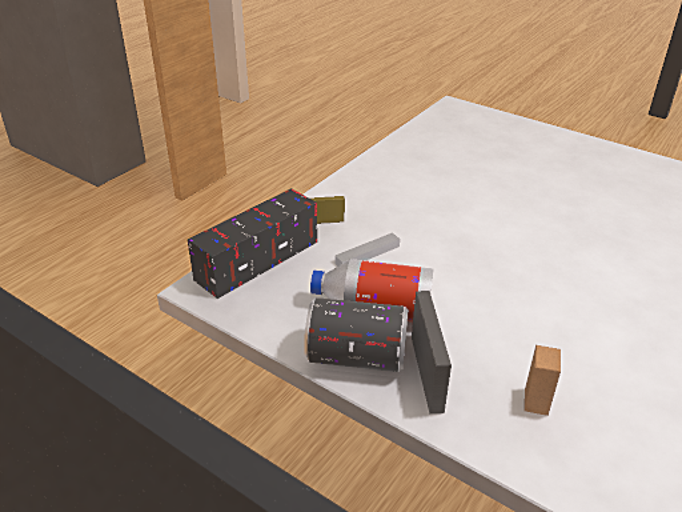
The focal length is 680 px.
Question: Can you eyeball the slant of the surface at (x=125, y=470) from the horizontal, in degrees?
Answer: 90

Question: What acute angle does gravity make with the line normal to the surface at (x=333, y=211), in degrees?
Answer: 90

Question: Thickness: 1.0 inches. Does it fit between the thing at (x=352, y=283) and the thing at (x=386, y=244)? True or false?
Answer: true

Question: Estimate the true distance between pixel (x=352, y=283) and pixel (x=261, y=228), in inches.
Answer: 6.0

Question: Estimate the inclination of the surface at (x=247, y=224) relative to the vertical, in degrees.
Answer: 90

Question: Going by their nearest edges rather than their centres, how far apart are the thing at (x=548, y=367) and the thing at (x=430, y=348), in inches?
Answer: 3.4

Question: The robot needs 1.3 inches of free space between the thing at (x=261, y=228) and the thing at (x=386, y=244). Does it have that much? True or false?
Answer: true

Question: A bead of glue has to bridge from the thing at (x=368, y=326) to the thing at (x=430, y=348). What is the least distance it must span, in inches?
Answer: 0.3

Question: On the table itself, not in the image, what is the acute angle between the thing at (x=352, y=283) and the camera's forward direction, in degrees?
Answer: 80

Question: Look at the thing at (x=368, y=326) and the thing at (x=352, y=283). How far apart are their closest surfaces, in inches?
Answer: 0.5

